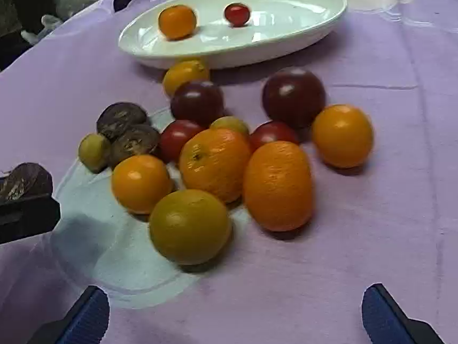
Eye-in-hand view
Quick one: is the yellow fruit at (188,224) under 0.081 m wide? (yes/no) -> Yes.
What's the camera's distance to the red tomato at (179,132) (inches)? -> 8.1 in.
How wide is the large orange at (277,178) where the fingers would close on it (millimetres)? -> 33 mm.
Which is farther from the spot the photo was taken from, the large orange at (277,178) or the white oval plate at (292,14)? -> The white oval plate.
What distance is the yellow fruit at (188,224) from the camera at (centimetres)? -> 14.9 cm.
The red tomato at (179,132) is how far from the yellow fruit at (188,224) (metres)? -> 0.080 m.
